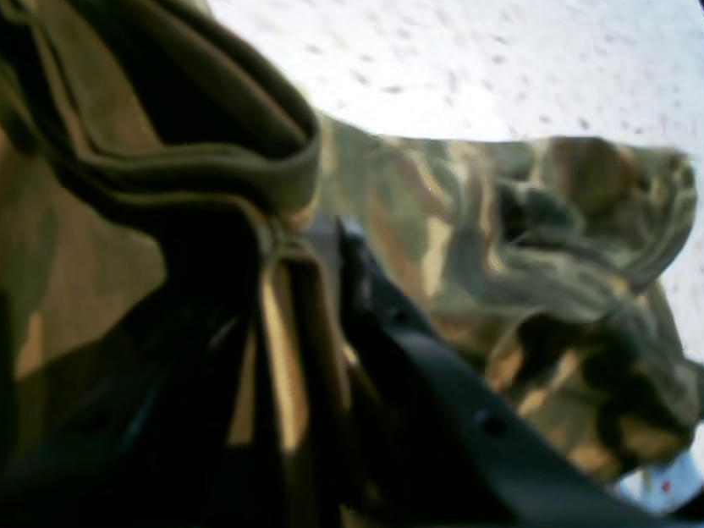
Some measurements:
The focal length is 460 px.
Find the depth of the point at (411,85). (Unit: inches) 11.7 inches
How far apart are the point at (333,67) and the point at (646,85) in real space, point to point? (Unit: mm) 372 millimetres
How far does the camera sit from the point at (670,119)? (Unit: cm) 48.3 centimetres
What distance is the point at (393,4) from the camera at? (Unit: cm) 31.7 centimetres
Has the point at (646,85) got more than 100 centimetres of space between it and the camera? no
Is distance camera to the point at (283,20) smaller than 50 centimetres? yes
